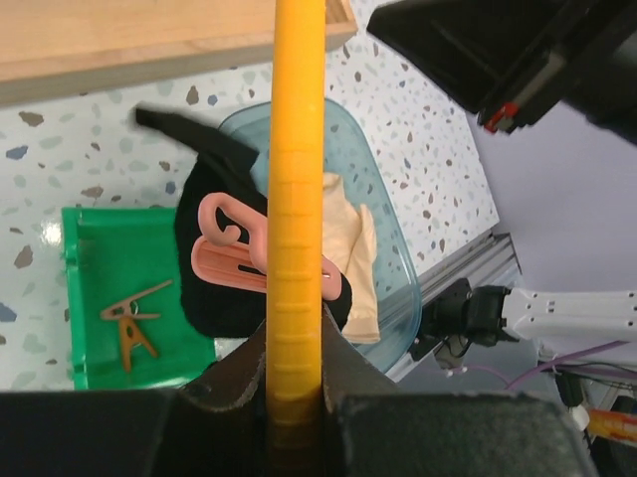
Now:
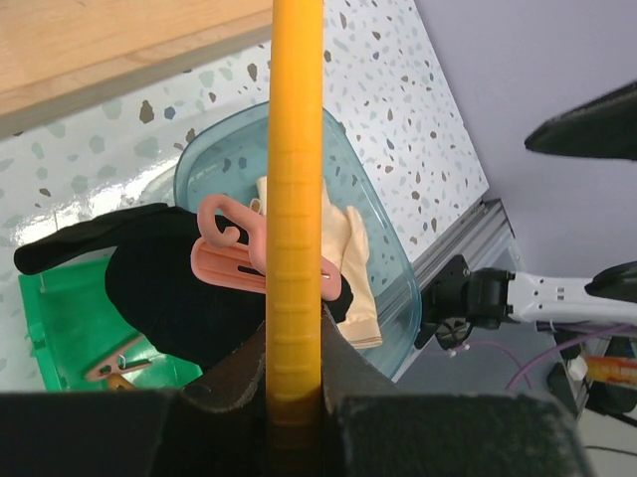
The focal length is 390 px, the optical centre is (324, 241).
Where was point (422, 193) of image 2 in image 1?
[433, 213]
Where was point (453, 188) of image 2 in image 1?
[463, 215]
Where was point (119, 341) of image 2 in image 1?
[137, 288]
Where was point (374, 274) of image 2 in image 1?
[379, 280]
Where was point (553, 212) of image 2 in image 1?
[560, 249]
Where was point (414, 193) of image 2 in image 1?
[426, 212]
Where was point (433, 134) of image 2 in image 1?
[449, 162]
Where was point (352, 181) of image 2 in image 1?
[368, 189]
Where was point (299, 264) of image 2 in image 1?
moved
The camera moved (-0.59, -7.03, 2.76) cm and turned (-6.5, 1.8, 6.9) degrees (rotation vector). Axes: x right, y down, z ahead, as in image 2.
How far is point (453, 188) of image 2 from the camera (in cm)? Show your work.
Match in image 1: (463, 215)
Lens distortion: small
With the camera's turn undone = (463, 215) rotated by (6.5, -1.8, -6.9) degrees = (445, 155)
Disparity in y = 155 - 188 = -33 px
Pixels from centre = 155 - 241 = -86 px
Depth = (focal length * move down - pixels from centre * move ahead) / disparity = (390 * (-7.03) - (-86) * 2.76) / (-33) = (-2741.7 - (-237.36)) / (-33) = -2504.34 / (-33) = 75.9 cm
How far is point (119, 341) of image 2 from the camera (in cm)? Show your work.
Match in image 1: (137, 288)
Lens distortion: small
With the camera's turn undone = (137, 288) rotated by (6.5, -1.8, -6.9) degrees = (128, 267)
Disparity in y = 267 - 341 = -74 px
Pixels from centre = 267 - 241 = 26 px
Depth = (focal length * move down - pixels from centre * move ahead) / disparity = (390 * (-7.03) - 26 * 2.76) / (-74) = (-2741.7 - 71.76) / (-74) = -2813.46 / (-74) = 38.0 cm
